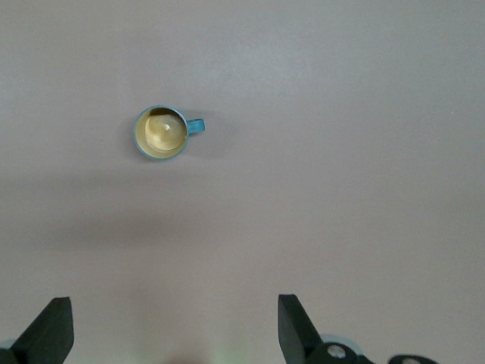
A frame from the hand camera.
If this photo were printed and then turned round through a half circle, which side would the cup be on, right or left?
Right.
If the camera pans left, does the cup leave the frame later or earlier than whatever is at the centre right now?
Later.
